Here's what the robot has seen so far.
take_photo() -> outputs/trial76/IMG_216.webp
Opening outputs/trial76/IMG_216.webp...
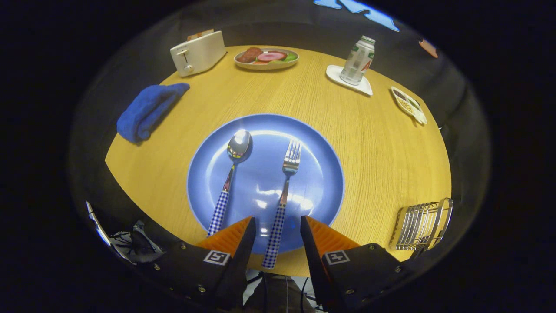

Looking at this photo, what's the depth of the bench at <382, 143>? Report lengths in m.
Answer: Somewhere near 0.234 metres.
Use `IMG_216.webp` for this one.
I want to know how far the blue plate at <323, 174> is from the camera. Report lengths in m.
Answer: 0.191 metres.
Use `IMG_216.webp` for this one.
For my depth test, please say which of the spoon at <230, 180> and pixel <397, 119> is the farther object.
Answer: Pixel <397, 119> is further.
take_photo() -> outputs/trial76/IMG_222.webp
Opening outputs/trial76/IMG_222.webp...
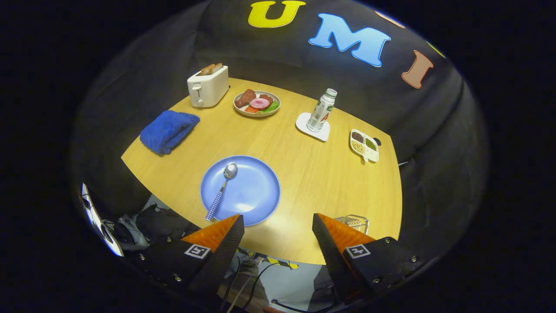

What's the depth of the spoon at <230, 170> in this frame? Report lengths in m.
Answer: Approximately 0.363 metres.
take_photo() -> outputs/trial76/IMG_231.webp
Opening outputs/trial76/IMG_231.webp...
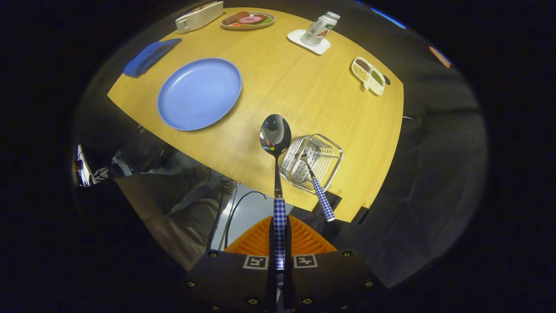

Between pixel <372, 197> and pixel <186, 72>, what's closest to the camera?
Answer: Pixel <186, 72>, it seems.
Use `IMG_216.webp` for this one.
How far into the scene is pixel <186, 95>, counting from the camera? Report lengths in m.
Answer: Somewhere near 0.268 metres.
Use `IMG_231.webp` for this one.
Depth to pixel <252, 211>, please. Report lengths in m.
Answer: Roughly 1.164 metres.
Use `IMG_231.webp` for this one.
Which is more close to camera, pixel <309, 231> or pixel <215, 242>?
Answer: It looks like pixel <309, 231> is nearer.
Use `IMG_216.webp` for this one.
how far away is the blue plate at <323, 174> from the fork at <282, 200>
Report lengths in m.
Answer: Looks like 0.070 metres.
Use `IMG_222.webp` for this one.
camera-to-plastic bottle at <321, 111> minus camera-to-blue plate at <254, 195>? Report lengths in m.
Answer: Around 0.090 metres deeper.
